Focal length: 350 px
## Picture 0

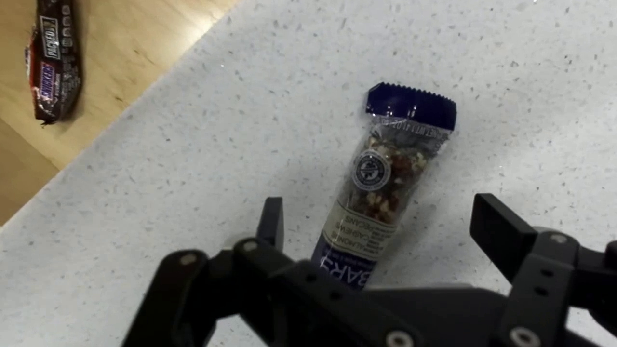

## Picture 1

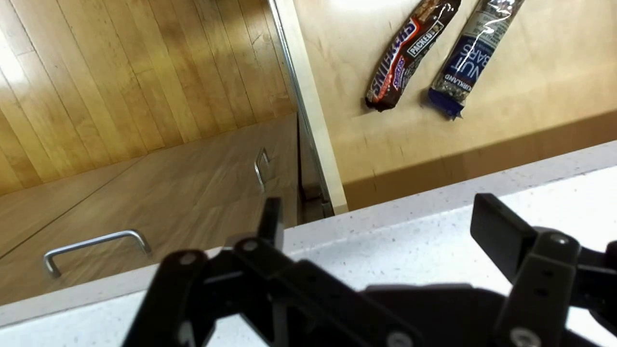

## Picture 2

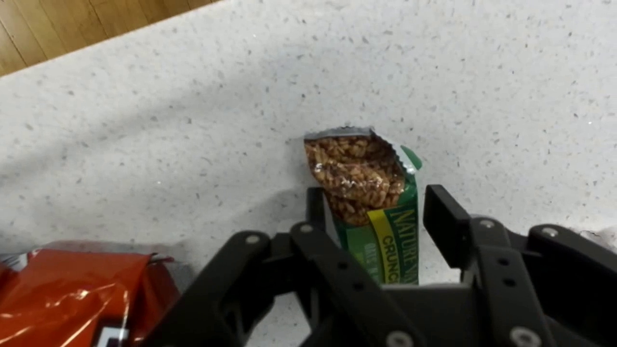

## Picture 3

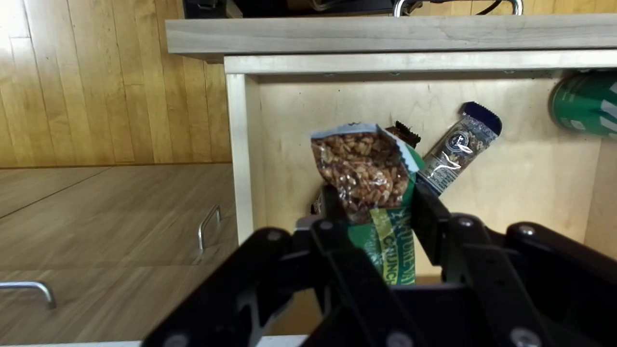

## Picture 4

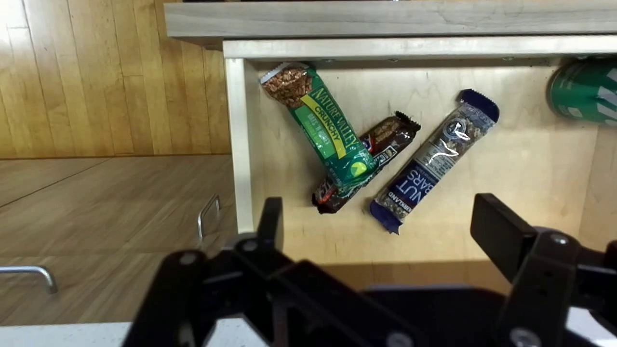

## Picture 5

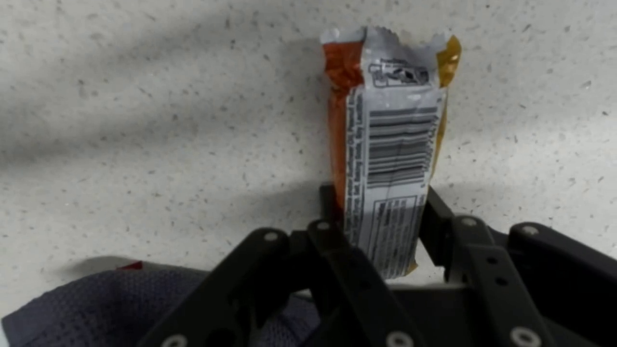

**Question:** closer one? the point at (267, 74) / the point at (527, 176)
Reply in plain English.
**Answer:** Looks like the point at (267, 74).

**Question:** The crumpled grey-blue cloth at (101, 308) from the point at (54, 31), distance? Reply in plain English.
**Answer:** Roughly 4.4 inches.

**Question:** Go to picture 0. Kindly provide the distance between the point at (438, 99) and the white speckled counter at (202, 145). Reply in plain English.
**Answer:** roughly 4.9 inches

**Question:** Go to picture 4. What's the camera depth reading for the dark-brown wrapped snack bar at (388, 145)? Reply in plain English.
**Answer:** The depth is 13.5 inches.

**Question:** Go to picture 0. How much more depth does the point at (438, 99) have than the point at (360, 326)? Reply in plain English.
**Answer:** Approximately 4.0 inches.

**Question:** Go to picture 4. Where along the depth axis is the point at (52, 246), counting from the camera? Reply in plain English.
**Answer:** I'd estimate 18.2 inches.

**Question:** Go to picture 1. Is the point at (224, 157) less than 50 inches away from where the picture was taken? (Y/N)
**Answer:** Y

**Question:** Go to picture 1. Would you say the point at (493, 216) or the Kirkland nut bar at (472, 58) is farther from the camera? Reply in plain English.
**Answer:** It's the Kirkland nut bar at (472, 58).

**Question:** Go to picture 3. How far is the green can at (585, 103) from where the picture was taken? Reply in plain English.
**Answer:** I'd say 12.0 inches.

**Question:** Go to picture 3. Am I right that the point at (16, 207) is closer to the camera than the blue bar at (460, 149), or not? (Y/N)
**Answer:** N

